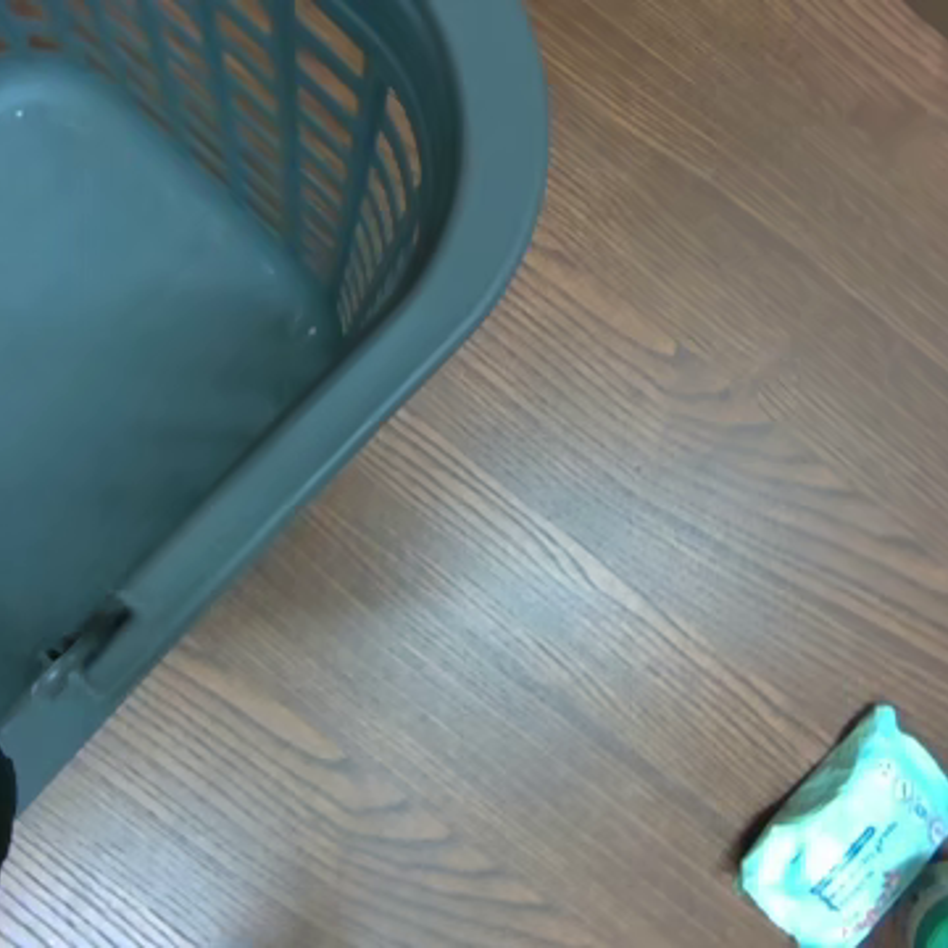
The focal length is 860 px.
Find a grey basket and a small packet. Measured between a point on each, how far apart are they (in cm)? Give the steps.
Grey basket: pixel (69, 248), depth ~ 43.6 cm
Small packet: pixel (859, 830), depth ~ 44.8 cm
Difference in the image plane ~ 51.0 cm
Depth difference = 44.8 - 43.6 = 1.2 cm
Total distance = sqrt(difference in the image plane**2 + depth difference**2) = sqrt(51.0**2 + 1.2**2) = 51.0 cm
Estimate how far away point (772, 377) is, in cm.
48.4
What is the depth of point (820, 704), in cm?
47.7
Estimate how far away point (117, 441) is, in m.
0.433
